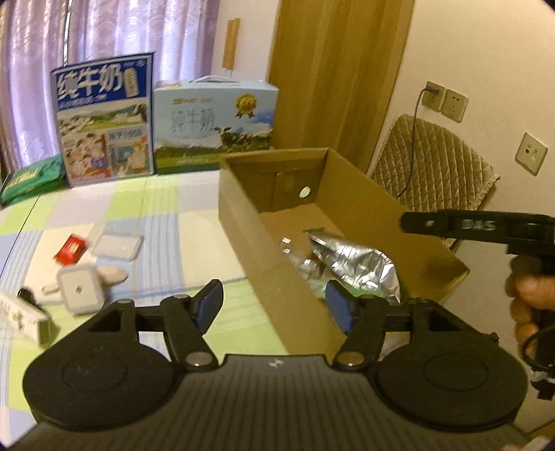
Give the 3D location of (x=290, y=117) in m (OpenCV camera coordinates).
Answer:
(0.044, -0.313, 0.734)

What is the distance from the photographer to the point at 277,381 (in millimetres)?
53

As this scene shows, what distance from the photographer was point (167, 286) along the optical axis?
0.34m

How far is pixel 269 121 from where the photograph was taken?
564mm

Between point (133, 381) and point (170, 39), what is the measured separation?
1484mm

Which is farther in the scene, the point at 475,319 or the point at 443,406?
the point at 475,319

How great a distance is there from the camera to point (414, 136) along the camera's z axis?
0.72m

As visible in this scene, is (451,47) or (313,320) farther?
(451,47)

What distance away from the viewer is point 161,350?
262 millimetres

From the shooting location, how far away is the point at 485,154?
0.55 meters

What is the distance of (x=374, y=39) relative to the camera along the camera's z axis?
2.133 feet

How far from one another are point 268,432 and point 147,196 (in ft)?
1.72

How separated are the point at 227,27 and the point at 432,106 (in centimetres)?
83.1

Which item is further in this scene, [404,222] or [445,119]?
[445,119]

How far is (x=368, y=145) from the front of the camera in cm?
94.3

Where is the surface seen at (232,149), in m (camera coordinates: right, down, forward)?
(-0.100, -0.167, 0.574)

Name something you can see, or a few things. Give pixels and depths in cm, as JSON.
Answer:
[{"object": "white square case", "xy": [80, 290], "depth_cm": 26.1}, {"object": "red packet", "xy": [71, 247], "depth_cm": 32.1}, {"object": "open cardboard box", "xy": [242, 221], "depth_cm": 33.4}, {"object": "checked tablecloth", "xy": [156, 208], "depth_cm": 46.1}]

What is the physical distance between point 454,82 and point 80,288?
3.351ft
